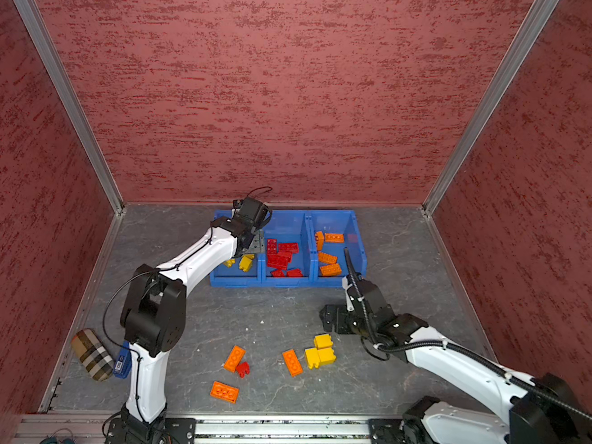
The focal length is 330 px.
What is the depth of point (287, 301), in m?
0.991
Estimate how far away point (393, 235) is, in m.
1.150
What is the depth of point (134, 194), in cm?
125.0
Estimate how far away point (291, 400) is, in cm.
81.4
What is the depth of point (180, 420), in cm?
78.0
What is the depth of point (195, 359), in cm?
87.9
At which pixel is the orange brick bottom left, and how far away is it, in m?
(227, 393), 0.809 m
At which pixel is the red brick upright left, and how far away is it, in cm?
(288, 248), 109.2 cm
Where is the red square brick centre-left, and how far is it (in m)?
(279, 256), 1.064 m
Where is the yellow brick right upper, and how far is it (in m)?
(322, 341), 0.883 m
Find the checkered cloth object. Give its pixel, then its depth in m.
(101, 364), 0.836 m
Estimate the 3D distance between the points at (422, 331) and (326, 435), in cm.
37.5
